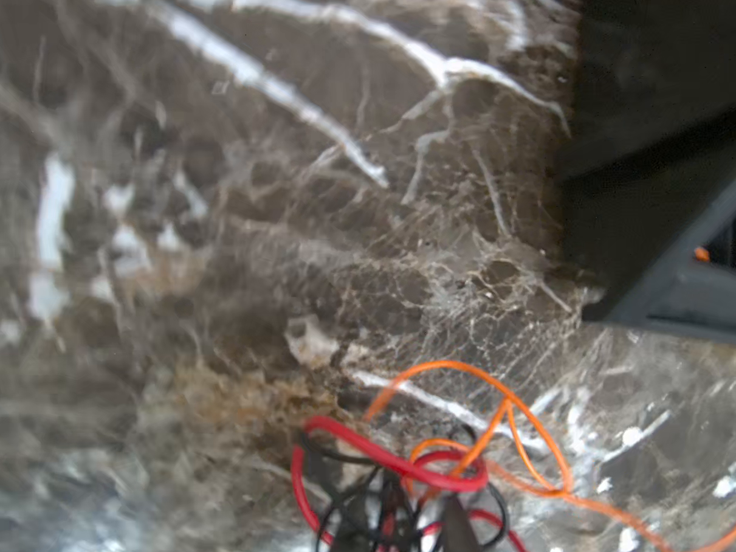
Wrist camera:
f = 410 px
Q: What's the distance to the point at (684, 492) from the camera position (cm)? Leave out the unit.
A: 17
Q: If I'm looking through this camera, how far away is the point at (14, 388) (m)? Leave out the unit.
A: 0.11
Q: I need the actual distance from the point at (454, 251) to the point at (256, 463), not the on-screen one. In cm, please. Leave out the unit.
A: 9
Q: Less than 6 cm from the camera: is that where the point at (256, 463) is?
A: Nope.
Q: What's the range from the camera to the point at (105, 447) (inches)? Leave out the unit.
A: 4
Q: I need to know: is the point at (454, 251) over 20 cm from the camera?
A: Nope.
